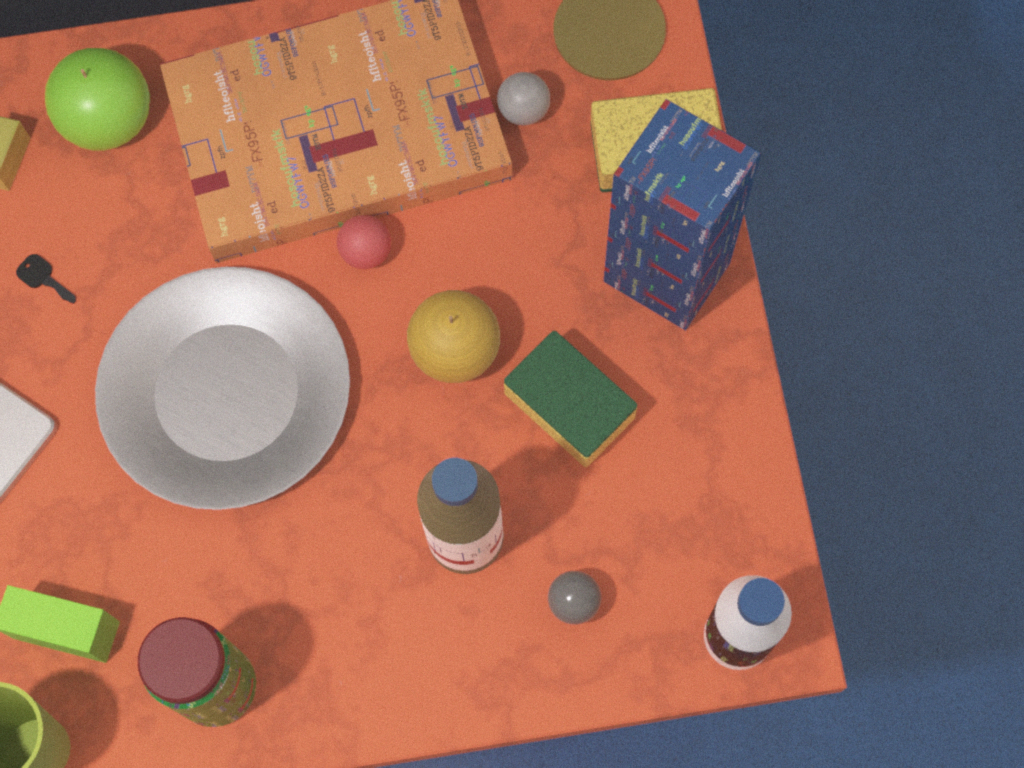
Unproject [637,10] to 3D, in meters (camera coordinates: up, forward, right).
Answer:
(0.312, 1.406, 0.105)

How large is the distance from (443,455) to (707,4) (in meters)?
1.261

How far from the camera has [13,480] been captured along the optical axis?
4.214 ft

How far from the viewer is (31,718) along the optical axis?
1229 mm

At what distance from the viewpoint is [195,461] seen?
129.1 cm

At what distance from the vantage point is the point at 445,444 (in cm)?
129.8

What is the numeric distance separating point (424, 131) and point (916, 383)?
1.050 m

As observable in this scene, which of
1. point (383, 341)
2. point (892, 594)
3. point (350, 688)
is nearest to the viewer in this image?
point (350, 688)

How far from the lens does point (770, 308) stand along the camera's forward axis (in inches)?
87.47

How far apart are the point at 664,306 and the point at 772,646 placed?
286 millimetres

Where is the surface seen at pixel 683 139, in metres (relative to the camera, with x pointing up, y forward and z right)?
(0.167, 1.151, 0.117)

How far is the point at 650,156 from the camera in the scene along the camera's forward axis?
1.147 metres

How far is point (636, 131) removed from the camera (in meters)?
1.335

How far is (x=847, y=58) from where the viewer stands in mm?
2332

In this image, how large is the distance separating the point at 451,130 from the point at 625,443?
0.287 m

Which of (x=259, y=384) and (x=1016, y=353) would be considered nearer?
(x=259, y=384)
